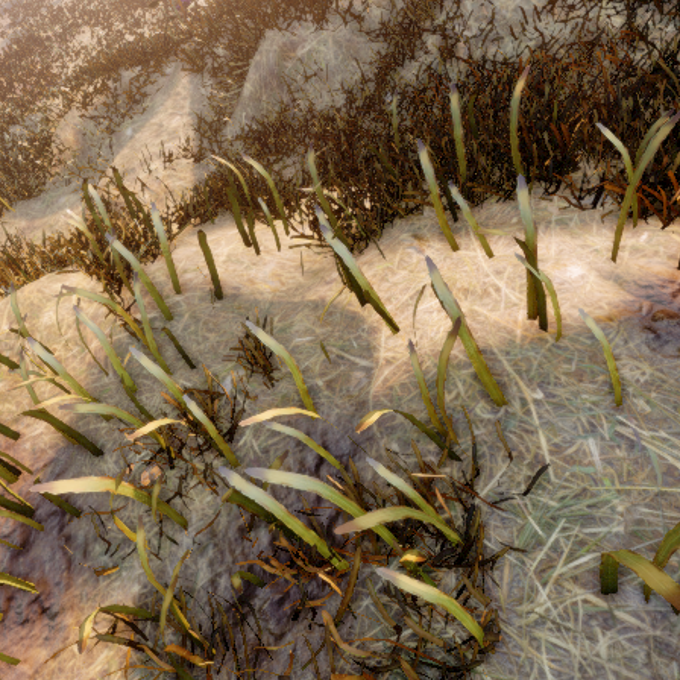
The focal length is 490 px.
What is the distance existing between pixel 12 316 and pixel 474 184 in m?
4.82

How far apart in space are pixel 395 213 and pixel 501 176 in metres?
0.99

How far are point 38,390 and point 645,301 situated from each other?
15.9 feet

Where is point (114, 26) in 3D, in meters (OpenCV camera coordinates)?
(-6.57, -9.12, 12.70)

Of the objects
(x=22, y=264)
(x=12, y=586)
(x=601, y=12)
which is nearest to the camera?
(x=12, y=586)

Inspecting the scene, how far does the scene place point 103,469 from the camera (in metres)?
3.52

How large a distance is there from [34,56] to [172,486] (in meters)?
14.8

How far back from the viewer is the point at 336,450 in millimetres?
3195

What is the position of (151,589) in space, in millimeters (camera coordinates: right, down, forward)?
(-1143, 1473, 2922)

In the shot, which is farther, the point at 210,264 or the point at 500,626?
the point at 210,264

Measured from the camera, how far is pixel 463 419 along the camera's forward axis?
9.57 feet

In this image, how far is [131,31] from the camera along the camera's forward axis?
12011 millimetres

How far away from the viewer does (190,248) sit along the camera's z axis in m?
5.52

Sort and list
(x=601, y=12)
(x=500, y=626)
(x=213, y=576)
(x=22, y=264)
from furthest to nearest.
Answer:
(x=22, y=264) > (x=601, y=12) > (x=213, y=576) > (x=500, y=626)

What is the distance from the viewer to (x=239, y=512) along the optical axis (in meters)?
3.10

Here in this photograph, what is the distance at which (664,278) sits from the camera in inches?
123

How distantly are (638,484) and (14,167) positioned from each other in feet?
34.9

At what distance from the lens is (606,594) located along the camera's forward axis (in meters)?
2.17

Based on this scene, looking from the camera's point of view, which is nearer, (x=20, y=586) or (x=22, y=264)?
(x=20, y=586)

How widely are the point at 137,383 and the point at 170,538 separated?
5.15 ft

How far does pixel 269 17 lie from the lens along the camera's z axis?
7.13 m

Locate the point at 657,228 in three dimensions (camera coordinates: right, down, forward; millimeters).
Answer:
(2075, -760, 3423)

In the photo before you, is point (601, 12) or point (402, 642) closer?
point (402, 642)
